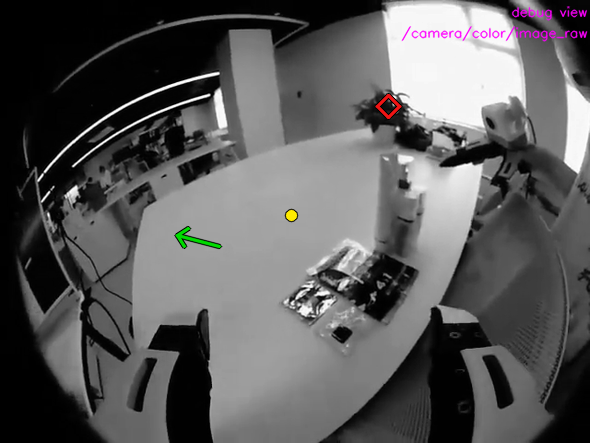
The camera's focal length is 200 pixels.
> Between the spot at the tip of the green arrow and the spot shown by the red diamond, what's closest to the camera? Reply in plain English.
Looks like the spot at the tip of the green arrow.
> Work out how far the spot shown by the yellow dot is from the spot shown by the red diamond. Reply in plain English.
89.4 centimeters or so.
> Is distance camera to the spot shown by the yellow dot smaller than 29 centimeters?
No
